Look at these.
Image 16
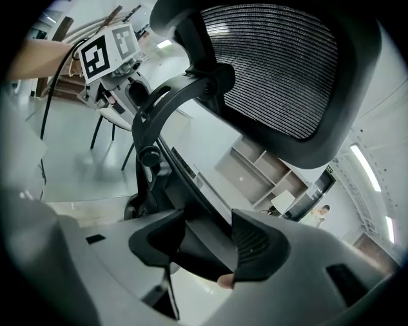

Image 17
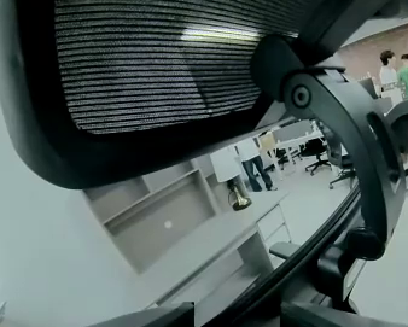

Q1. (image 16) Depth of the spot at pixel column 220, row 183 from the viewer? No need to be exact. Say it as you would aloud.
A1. Ninety-four centimetres.

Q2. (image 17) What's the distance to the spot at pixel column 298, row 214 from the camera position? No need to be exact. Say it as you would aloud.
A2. One hundred ninety-five centimetres.

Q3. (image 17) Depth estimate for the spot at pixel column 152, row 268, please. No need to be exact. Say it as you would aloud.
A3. Eighty-seven centimetres.

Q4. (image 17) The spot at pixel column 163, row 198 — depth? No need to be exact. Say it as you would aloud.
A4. One hundred eleven centimetres.

